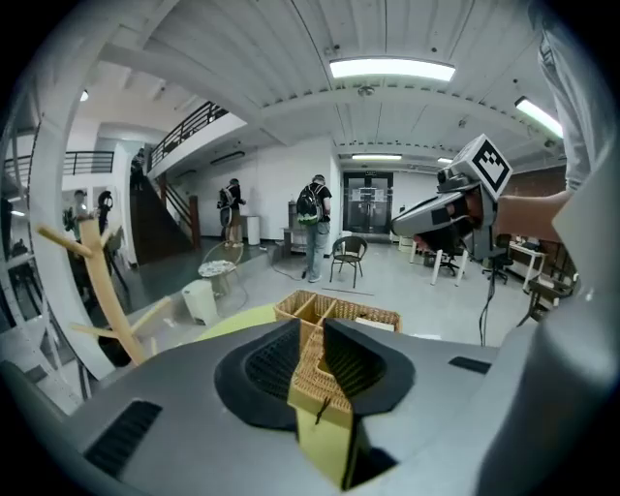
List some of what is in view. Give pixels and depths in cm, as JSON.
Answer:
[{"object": "box", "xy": [335, 313], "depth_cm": 39.9}]

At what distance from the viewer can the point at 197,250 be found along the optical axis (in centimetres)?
285.0

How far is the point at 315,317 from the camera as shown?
1.439ft

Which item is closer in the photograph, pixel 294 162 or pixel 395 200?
pixel 294 162

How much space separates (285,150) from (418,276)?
3.943 meters

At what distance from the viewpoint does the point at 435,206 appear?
151 mm

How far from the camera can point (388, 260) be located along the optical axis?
3.171 m

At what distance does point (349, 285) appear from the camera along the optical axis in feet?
6.977

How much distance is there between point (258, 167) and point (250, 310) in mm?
3861

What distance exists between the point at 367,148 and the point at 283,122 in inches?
87.42

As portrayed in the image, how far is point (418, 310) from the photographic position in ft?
4.675

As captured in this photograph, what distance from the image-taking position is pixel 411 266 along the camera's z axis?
9.005ft

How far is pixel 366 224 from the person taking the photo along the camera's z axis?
5.360 metres

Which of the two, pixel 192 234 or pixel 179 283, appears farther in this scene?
pixel 192 234

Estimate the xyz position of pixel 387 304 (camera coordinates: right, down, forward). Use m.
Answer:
(0.954, 0.707, 1.609)

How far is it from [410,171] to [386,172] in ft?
2.891

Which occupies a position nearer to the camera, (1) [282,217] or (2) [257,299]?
(2) [257,299]

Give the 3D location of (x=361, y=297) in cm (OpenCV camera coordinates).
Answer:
(67.1, 66.1, 179.3)
